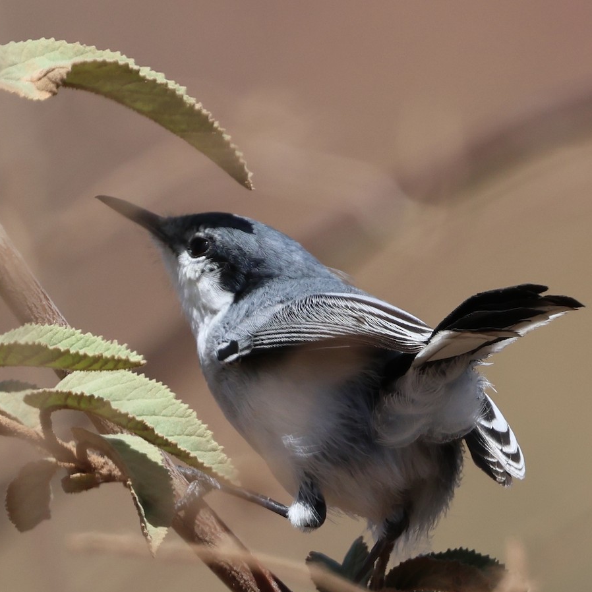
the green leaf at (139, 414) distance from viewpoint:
8.6 inches
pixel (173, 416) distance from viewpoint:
8.8 inches
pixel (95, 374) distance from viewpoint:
8.7 inches
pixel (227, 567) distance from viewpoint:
9.8 inches
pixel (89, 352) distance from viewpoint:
8.5 inches
